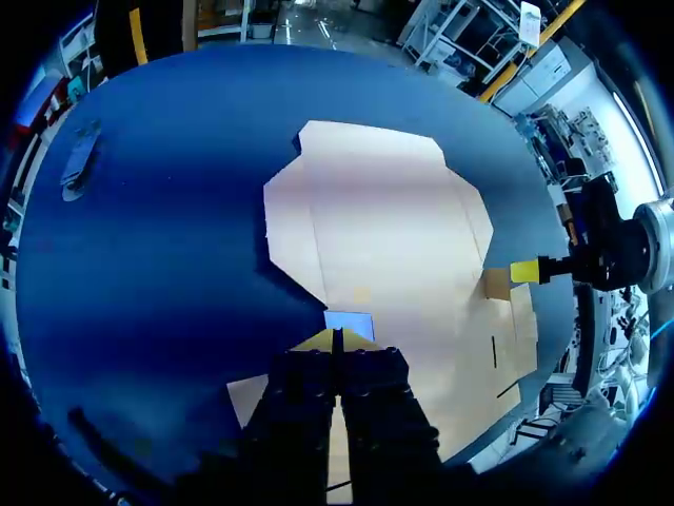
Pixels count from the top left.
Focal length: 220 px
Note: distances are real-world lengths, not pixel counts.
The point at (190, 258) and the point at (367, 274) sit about 14.1 centimeters from each other.
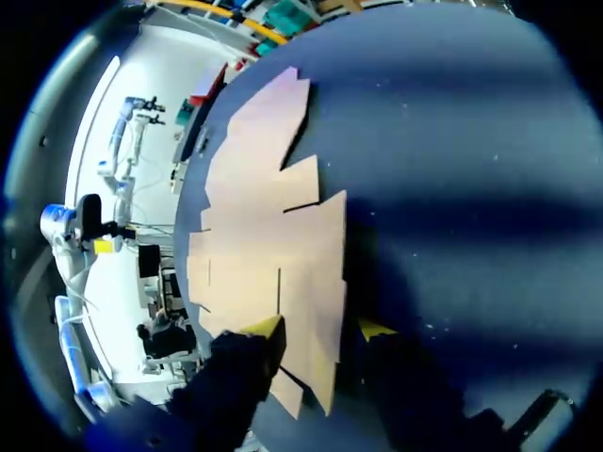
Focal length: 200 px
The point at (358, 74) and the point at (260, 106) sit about 16.7 centimeters from each other.
